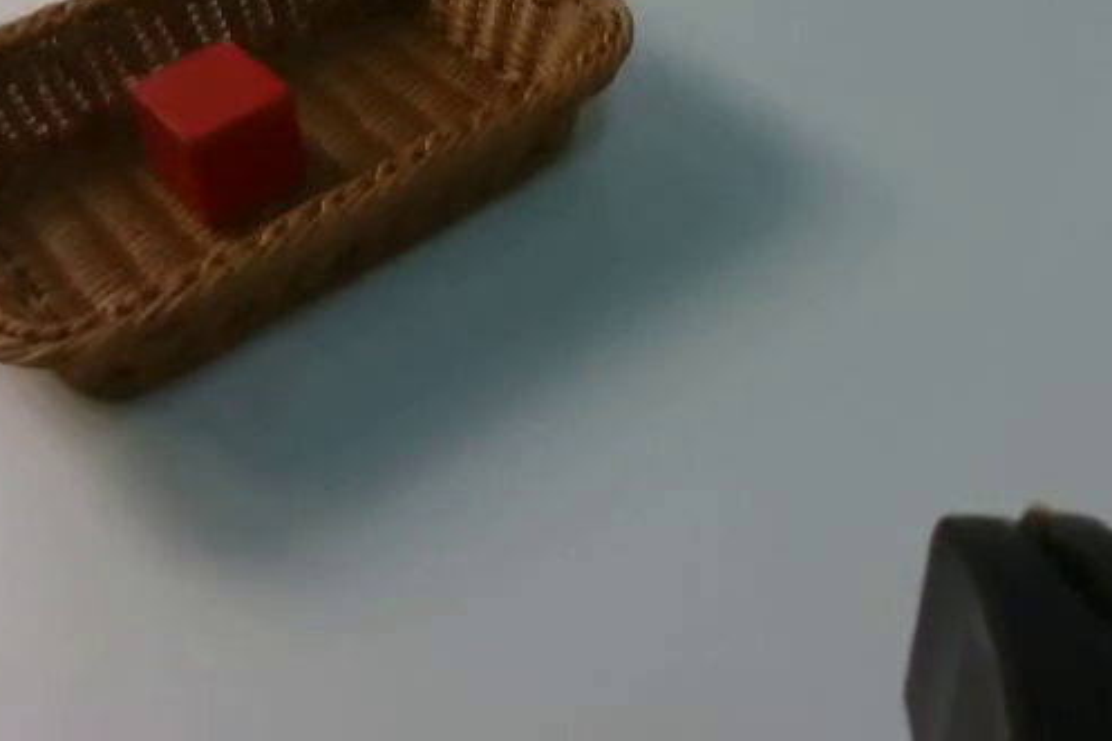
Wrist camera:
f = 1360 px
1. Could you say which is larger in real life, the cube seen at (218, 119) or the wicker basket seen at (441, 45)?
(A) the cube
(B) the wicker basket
(B)
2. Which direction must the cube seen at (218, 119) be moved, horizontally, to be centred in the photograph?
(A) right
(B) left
(A)
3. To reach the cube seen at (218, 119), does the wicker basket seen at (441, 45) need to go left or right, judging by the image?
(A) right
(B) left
(B)
